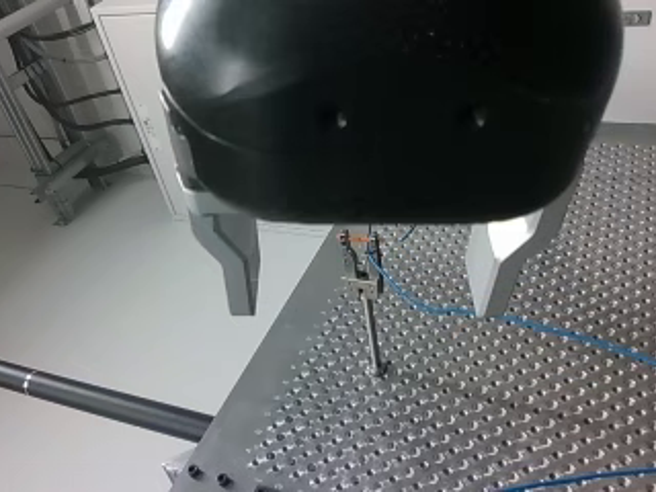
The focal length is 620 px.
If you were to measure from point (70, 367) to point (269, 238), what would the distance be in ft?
2.286

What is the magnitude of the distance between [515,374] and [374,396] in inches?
5.23

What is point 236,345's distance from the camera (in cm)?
165.0

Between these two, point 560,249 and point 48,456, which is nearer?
point 560,249

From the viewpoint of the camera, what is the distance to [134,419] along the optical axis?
64.9cm

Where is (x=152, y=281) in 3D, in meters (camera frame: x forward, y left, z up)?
(1.912, 0.541, -0.111)

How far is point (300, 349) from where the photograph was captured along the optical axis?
64.5cm

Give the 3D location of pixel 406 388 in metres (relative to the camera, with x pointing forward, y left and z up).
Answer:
(0.585, -0.074, -0.134)

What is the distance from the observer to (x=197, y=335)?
1.701 m

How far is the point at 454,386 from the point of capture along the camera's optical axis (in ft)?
1.905

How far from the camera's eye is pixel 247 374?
629mm

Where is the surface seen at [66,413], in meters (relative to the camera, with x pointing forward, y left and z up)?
(1.612, 0.682, -0.436)

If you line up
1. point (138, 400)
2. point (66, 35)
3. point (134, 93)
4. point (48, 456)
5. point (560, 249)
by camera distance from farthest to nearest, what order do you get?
point (66, 35)
point (134, 93)
point (48, 456)
point (560, 249)
point (138, 400)

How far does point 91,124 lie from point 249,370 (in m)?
1.887

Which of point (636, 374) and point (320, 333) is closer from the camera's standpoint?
point (636, 374)

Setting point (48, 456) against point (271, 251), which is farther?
point (271, 251)

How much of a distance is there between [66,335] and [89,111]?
0.878m

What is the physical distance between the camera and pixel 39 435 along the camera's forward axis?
1.570m

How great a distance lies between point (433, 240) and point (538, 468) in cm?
31.5

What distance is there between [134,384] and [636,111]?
1.348 meters

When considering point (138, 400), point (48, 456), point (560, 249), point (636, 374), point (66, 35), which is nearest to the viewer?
point (636, 374)

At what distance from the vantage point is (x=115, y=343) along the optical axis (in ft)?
5.648

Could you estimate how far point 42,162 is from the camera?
7.022 ft
